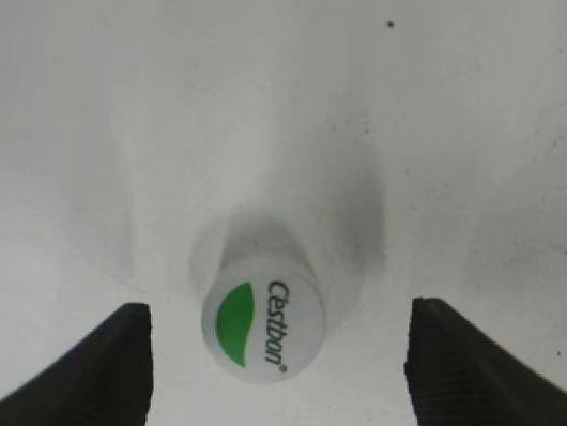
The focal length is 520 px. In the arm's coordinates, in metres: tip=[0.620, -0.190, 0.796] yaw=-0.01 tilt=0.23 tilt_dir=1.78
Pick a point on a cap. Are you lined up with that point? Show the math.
Cap: at (263, 320)
Going straight down, the gripper lands at: (282, 332)
Error right in the image: about -0.005 m
Error up in the image: about 0.003 m
Image right, in the arm's axes = (cos(yaw), sin(yaw)) = (cos(-0.01), sin(-0.01)) = (1.000, -0.010)
Image up, in the arm's axes = (-sin(yaw), cos(yaw)) = (0.010, 1.000)
Move = error right * image right + error up * image up = -0.005 * (1.000, -0.010) + 0.003 * (0.010, 1.000) = (-0.005, 0.003) m
Target = tip + move = (0.620, -0.190) + (-0.005, 0.003) = (0.615, -0.187) m
Length of the move = sqrt((-0.005)^2 + 0.003^2) = 0.006 m
Lined up (within 0.02 m)? 0.006 < 0.02, so yes
